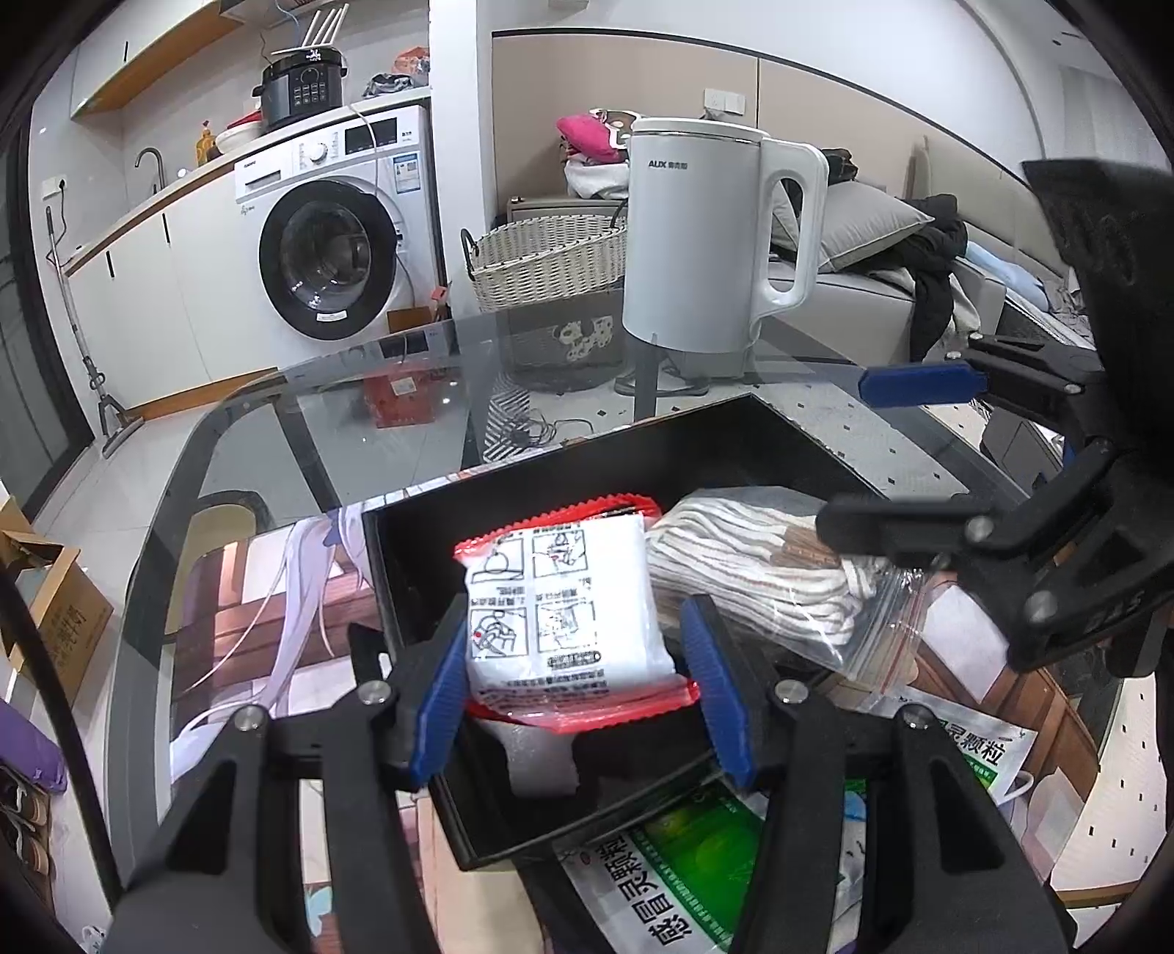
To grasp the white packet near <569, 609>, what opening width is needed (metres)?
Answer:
0.046 metres
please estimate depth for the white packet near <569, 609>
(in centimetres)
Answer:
Approximately 10.6 centimetres.
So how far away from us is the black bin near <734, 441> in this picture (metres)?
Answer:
0.207 metres from the camera.
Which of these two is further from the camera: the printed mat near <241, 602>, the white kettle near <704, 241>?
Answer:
My answer is the white kettle.
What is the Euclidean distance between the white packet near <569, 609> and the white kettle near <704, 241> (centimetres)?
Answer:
My estimate is 36.2 centimetres.
